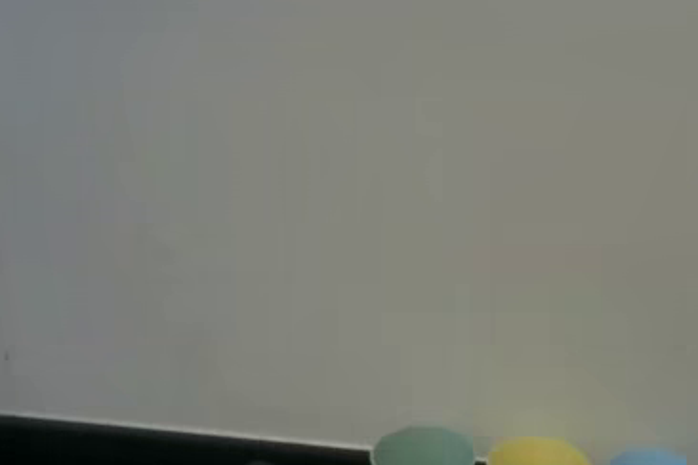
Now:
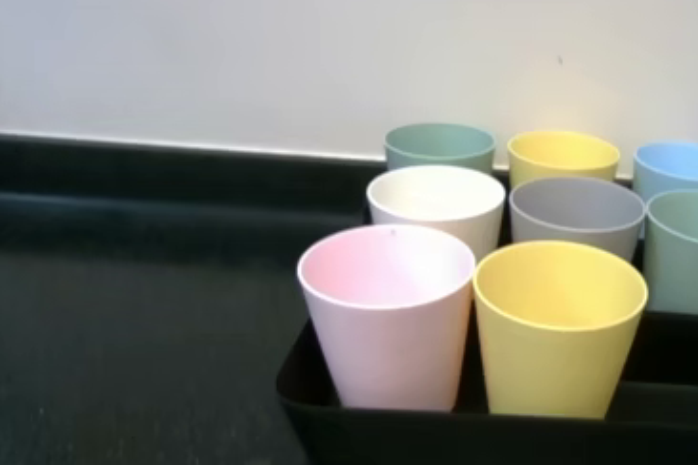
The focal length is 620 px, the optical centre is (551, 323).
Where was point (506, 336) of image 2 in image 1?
out of view
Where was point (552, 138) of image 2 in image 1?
[529, 446]
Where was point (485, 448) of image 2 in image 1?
out of view
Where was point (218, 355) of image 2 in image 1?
out of view
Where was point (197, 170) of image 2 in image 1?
[194, 455]
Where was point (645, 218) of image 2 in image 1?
out of view
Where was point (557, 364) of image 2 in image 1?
out of view
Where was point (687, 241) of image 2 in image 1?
out of view
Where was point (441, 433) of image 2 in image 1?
out of view
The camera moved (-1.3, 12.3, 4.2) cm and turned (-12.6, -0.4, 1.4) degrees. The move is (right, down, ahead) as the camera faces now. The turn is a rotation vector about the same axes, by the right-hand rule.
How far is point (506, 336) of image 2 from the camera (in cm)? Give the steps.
Same point in image 1: out of view, so can't triangulate
Estimated depth ≈ 24.8 cm
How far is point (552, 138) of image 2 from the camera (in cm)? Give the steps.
Same point in image 1: (529, 446)
Lens distortion: small
With the camera's turn undone = (529, 446) rotated by (12.6, 0.4, -1.4) degrees = (535, 309)
Parallax in y = 309 − 138 = 171 px
Pixels from centre = 309 − 323 = -14 px
Depth = (focal length × move down − pixels from centre × move ahead) ÷ parallax = (620 × 12.3 − (-14) × 4.2) ÷ 171 = (7626 − (-58.8)) ÷ 171 = 7684.8 ÷ 171 = 44.9 cm
